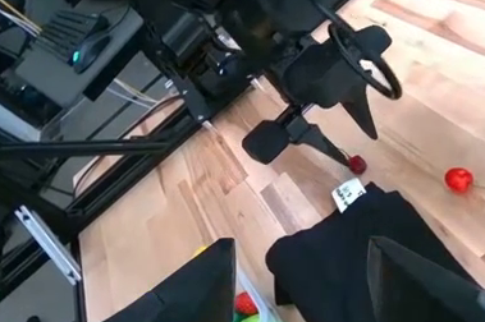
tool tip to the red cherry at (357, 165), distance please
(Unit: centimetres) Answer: Roughly 38.8 cm
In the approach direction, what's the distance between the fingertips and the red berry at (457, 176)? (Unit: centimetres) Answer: Roughly 28.1 cm
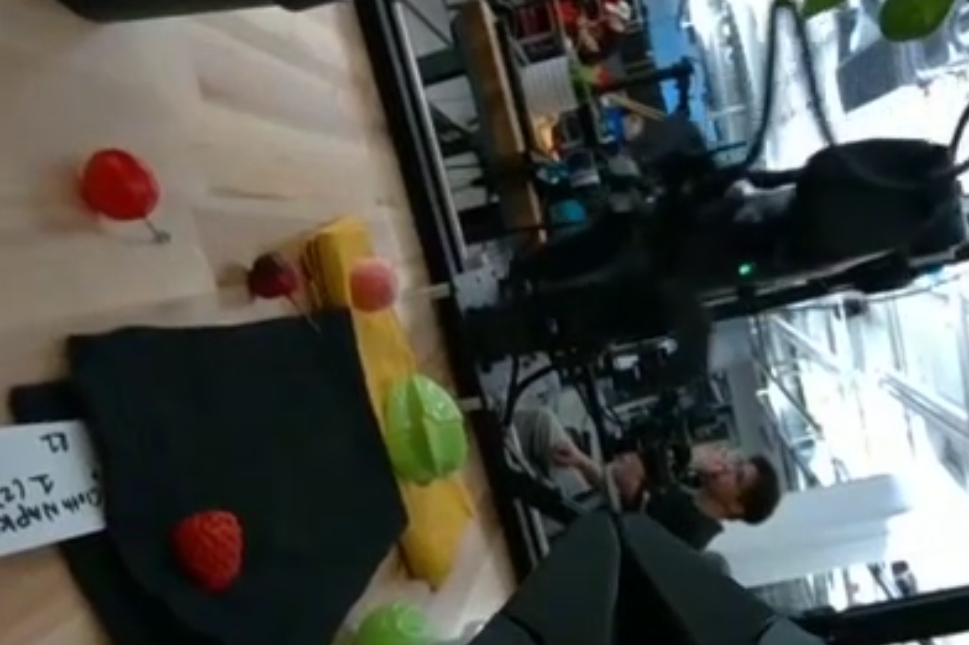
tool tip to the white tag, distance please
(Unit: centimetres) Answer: Roughly 20.5 cm
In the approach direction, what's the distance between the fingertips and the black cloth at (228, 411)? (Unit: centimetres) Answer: Roughly 22.0 cm
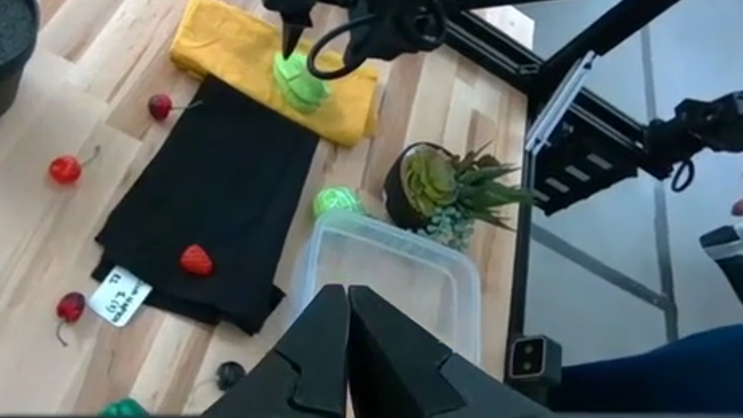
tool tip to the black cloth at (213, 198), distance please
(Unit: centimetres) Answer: Roughly 40.4 cm
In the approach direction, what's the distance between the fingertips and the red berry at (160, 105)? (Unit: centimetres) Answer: Roughly 41.6 cm
